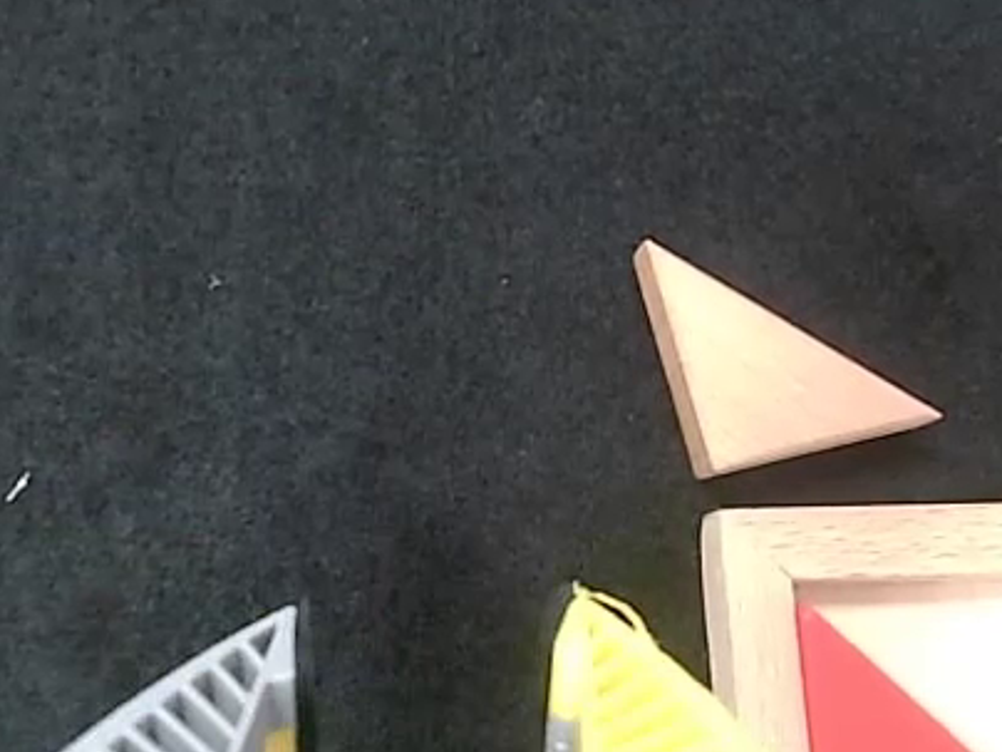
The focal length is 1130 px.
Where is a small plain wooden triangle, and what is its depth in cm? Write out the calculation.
Pixel: (755, 371)
Endpoints: (702, 477), (792, 326)
Size in pixels = √((792 − 702)² + (477 − 326)²) = 176 px
Physical size ≈ 2.5 cm
Depth = focal length × physical size ÷ size in pixels = 1130 × 2.5 ÷ 176 = 16.1 cm
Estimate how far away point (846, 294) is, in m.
0.168
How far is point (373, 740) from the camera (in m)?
0.151
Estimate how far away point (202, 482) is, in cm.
15.7
